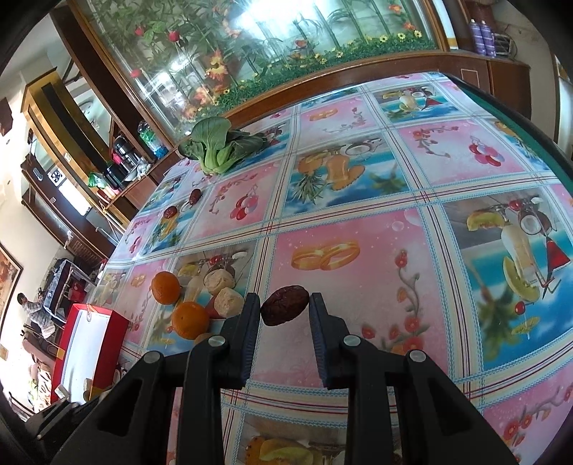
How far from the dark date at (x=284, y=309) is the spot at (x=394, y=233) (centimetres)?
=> Approximately 9.8 centimetres.
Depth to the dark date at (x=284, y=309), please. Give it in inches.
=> Roughly 4.6 inches.
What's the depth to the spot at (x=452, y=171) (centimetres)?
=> Close to 15.4 centimetres.
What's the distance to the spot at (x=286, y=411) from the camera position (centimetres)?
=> Approximately 10.4 centimetres.
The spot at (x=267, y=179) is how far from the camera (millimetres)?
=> Somewhere near 284 millimetres.
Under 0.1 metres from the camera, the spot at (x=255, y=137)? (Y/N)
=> N
